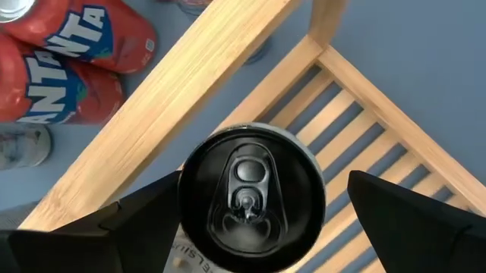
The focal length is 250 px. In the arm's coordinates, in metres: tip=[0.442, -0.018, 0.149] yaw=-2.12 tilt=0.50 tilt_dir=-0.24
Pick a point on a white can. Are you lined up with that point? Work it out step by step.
White can: pixel (250, 199)
Going straight down, the gripper lands at: (268, 181)
Error right in the image ~ -0.004 m
Error up in the image ~ -0.005 m
Image right, in the arm's axes = (cos(yaw), sin(yaw)) = (cos(-2.12), sin(-2.12)) = (-0.522, -0.853)
Image up, in the arm's axes = (-sin(yaw), cos(yaw)) = (0.853, -0.522)
Move = error right * image right + error up * image up = -0.004 * (-0.522, -0.853) + (-0.005) * (0.853, -0.522) = (-0.002, 0.006) m
Goal = tip + move = (0.442, -0.018) + (-0.002, 0.006) = (0.440, -0.012) m
Distance to move = sqrt((-0.002)**2 + 0.006**2) = 0.006 m
Lined up (within 0.02 m)? 0.006 < 0.02, so yes
